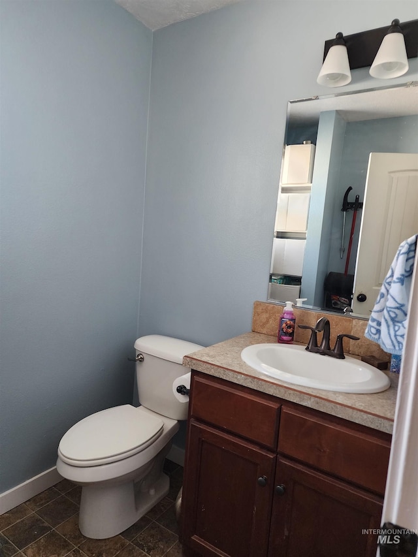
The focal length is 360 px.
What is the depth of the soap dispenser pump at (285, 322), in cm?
155.8
